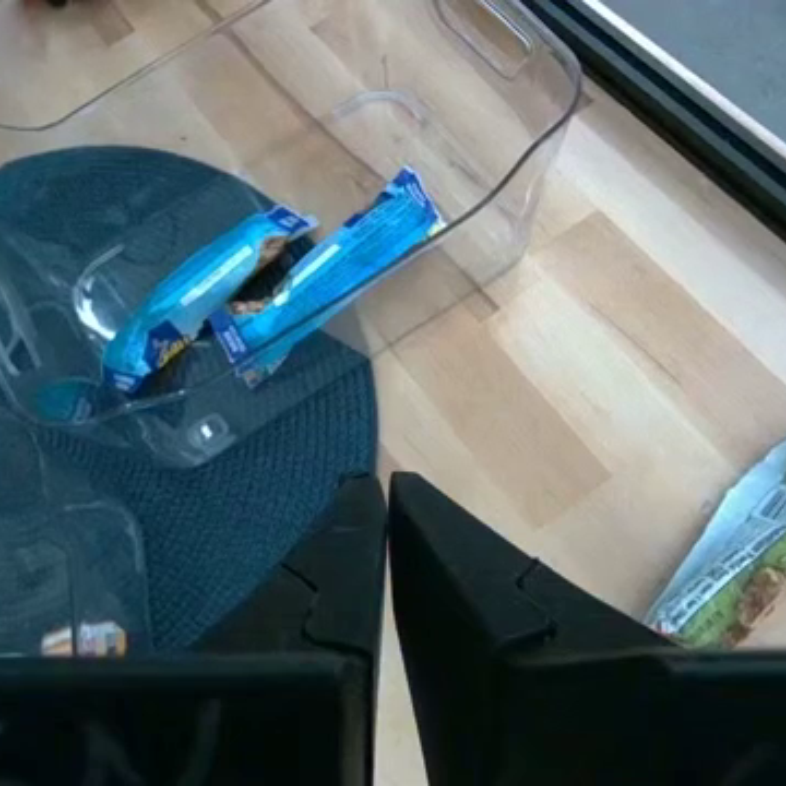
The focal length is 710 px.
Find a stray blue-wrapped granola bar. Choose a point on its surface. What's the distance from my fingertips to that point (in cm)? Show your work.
Where the fingertips would meet: pixel (398, 511), depth ≈ 10.9 cm
Stray blue-wrapped granola bar: pixel (263, 326), depth ≈ 34.5 cm
Ahead = object depth − fingertip depth = 34.5 − 10.9 = 23.6 cm
Right of the fingertips ≈ -4.2 cm
Down from the fingertips ≈ -4.9 cm
Total distance = √(ahead² + right² + down²) = √(23.6² + (-4.2)² + (-4.9)²) = 24.5 cm
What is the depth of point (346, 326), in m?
0.365
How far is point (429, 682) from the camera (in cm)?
8.3
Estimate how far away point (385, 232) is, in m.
0.354
